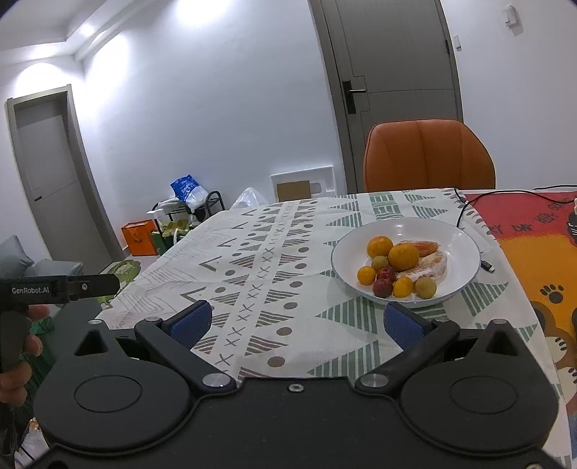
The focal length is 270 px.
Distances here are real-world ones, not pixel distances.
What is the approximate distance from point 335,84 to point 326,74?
0.313 feet

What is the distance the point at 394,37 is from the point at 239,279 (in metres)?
1.799

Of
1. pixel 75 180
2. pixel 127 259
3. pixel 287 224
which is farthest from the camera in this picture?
pixel 127 259

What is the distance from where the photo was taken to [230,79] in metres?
1.675

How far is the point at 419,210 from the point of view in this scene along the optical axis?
0.516 meters

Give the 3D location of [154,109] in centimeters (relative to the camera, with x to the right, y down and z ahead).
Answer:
(-121.0, -109.6, 187.7)

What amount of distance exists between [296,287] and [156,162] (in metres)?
2.263

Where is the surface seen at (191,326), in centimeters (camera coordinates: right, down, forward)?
(-4.7, 3.9, 10.9)

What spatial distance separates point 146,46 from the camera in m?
1.602

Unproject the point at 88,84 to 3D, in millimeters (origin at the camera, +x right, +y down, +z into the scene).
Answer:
(-2178, -1606, 1834)

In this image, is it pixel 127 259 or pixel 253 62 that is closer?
pixel 253 62

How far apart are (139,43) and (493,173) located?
2680mm

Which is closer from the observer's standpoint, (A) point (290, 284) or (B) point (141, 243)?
(A) point (290, 284)

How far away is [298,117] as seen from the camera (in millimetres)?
1730

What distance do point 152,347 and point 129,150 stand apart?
269.7cm

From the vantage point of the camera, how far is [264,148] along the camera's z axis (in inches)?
74.23

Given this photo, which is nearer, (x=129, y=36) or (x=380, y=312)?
(x=380, y=312)

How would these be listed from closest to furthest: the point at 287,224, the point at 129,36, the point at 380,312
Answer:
the point at 380,312 → the point at 287,224 → the point at 129,36

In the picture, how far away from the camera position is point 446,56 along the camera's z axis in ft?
4.199

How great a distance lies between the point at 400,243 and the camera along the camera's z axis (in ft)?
1.250

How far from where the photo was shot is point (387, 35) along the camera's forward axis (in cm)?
132.2

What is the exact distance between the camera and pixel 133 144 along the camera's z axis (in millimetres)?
2072

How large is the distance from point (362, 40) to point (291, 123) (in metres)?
0.780
